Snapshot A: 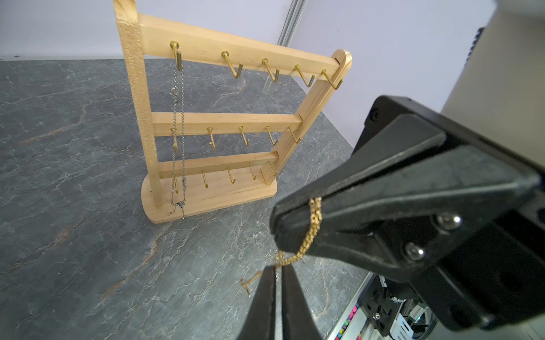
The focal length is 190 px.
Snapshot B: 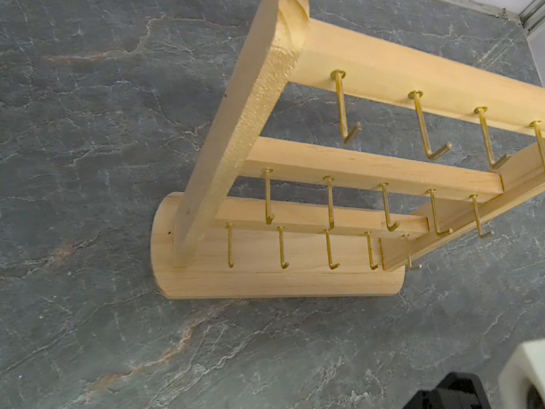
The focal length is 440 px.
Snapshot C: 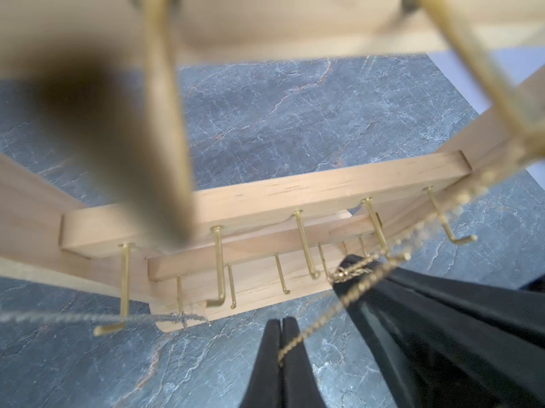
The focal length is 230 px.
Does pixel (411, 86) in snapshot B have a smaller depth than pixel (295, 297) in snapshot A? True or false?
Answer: False.
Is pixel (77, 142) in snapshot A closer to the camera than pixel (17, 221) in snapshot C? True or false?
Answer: False.
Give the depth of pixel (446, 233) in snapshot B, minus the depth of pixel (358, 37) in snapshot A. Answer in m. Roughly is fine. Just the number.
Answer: -0.25
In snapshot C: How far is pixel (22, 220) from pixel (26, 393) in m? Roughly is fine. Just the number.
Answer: 0.25
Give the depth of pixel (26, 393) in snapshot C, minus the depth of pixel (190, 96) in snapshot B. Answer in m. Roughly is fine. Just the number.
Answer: -0.25
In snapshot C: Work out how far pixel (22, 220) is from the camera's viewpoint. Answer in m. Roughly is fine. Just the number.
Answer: 0.08
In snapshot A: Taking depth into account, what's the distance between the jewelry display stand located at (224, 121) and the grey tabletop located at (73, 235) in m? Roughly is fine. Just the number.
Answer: 0.26
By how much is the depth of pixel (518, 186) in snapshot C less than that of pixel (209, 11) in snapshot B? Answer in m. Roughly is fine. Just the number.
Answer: 0.14
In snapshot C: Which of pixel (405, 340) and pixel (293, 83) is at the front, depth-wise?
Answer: pixel (405, 340)
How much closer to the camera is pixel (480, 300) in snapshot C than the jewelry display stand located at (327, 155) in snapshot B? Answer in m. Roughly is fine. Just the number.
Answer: 0.19
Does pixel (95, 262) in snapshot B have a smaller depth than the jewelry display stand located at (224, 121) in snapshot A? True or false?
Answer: False.
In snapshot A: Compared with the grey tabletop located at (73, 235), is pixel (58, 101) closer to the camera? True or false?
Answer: False.
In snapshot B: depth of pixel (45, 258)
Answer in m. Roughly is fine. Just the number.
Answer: 0.38
